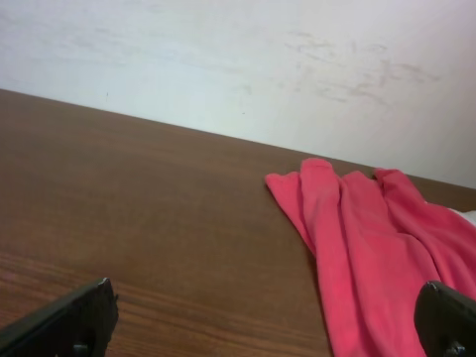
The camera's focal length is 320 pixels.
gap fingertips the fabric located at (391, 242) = 12.9 inches
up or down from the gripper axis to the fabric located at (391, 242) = down
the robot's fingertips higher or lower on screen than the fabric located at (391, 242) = lower
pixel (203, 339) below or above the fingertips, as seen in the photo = below
